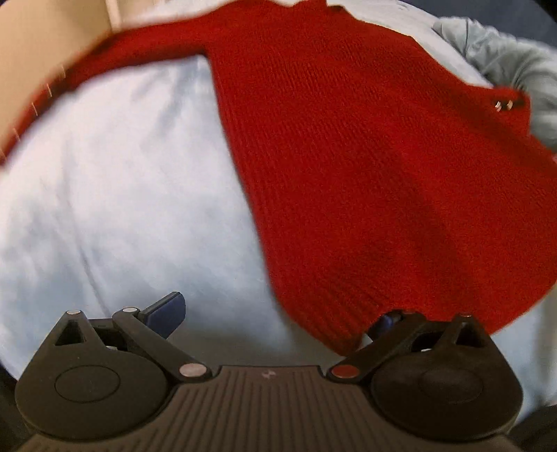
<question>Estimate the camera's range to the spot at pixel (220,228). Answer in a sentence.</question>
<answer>The image puts the spot at pixel (220,228) at a depth of 17.4 centimetres.</answer>
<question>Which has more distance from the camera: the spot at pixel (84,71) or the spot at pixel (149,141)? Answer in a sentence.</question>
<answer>Out of the spot at pixel (149,141) and the spot at pixel (84,71), the one further from the camera is the spot at pixel (84,71).</answer>
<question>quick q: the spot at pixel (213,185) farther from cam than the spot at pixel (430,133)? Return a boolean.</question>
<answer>False</answer>
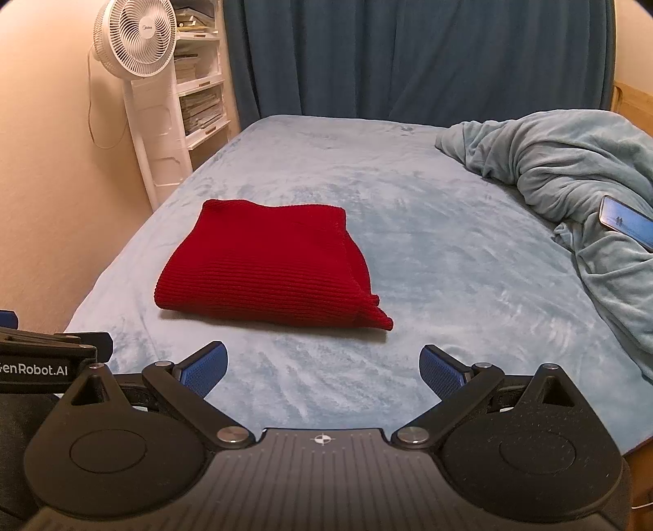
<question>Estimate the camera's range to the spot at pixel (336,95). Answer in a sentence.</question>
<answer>The image puts the spot at pixel (336,95) at a depth of 128.5 centimetres.</answer>
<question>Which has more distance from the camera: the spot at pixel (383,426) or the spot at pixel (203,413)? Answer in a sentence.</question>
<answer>Out of the spot at pixel (203,413) and the spot at pixel (383,426), the one further from the camera is the spot at pixel (383,426).</answer>
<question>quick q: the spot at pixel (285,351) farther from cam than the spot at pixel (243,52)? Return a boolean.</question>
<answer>False</answer>
